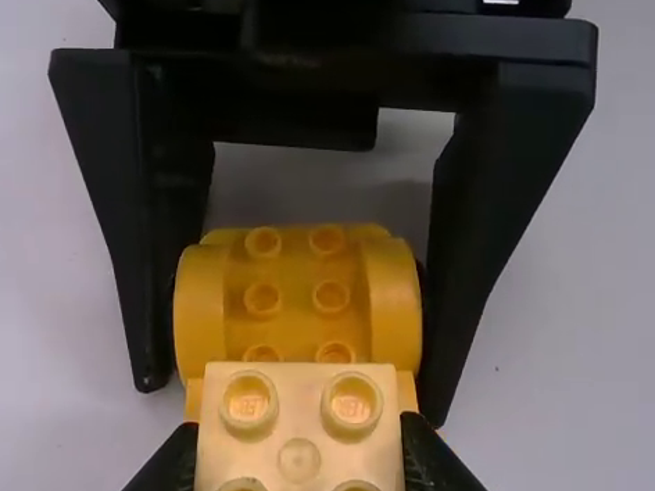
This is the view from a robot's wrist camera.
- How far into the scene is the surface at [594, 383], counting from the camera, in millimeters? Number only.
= 144
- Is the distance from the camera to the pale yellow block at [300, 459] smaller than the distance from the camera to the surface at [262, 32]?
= Yep.
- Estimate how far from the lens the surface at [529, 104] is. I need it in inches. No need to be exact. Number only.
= 4
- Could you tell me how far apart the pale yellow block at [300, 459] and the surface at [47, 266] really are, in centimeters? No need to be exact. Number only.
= 11
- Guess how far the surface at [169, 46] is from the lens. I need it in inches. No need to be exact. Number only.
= 4
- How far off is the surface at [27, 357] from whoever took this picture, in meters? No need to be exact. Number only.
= 0.14
